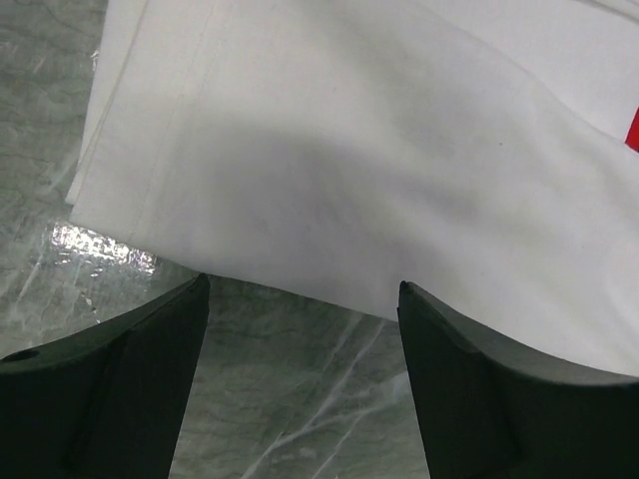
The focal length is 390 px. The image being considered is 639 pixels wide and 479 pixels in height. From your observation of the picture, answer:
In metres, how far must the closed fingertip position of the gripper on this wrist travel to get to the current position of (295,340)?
0.036

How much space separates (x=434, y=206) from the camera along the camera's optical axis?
0.171 m

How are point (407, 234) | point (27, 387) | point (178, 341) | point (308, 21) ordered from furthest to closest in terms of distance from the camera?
point (407, 234)
point (308, 21)
point (178, 341)
point (27, 387)

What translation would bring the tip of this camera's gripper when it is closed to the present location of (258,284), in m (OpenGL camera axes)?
(-0.019, 0.000, -0.015)

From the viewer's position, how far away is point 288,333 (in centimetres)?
17.2

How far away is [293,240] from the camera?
6.39 inches

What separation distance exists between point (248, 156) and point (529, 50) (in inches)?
4.97

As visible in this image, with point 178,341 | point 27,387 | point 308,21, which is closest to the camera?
point 27,387

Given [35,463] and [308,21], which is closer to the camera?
[35,463]

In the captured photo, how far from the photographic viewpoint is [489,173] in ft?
0.564

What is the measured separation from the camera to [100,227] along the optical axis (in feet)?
0.482

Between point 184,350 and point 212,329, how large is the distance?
1.66 inches

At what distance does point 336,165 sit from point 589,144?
0.120 metres

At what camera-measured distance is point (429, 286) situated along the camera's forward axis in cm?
17.9

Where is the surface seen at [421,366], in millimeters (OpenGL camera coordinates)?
(31, -37, -116)

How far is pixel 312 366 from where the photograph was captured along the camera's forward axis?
178mm

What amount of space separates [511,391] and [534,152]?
0.145 m

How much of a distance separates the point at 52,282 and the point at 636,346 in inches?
11.27

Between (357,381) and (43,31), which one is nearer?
(43,31)

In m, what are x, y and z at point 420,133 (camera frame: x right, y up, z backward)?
(0.043, 0.045, -0.162)

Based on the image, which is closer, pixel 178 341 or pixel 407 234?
pixel 178 341

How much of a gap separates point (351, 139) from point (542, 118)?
8.7 cm

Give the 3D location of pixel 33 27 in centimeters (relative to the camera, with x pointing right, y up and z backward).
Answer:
(-9.5, 7.2, -12.9)

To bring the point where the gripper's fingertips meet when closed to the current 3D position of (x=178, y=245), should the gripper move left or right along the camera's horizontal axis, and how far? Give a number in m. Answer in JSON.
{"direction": "left", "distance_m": 0.049}

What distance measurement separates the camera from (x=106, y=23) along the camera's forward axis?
13.3 cm

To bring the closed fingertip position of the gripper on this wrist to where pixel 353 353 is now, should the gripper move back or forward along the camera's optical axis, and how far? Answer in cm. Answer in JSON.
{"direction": "forward", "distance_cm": 3.1}

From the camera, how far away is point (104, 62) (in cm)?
13.5
